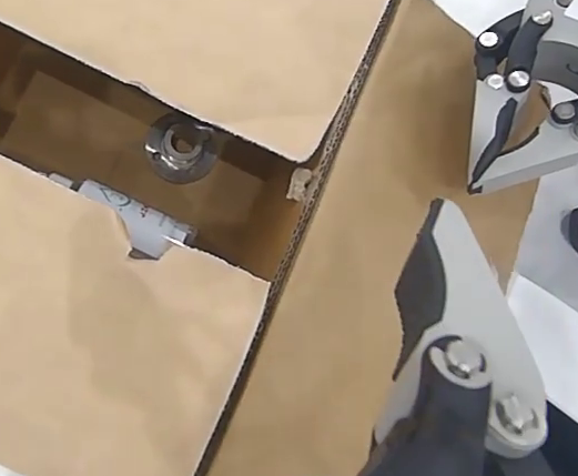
Comparing how far pixel (x=544, y=275) and pixel (x=531, y=468) are from the camera, the farther is pixel (x=544, y=275).
For pixel (x=533, y=47) versus pixel (x=556, y=232), closer to the camera is pixel (x=533, y=47).
Between pixel (x=350, y=122) and pixel (x=553, y=211), the one closer to the camera is pixel (x=350, y=122).
From the lens, pixel (x=381, y=200) is about 27.3 centimeters away.
A straight line from pixel (x=350, y=122) to pixel (x=544, y=275) would be 108.7 centimeters long.
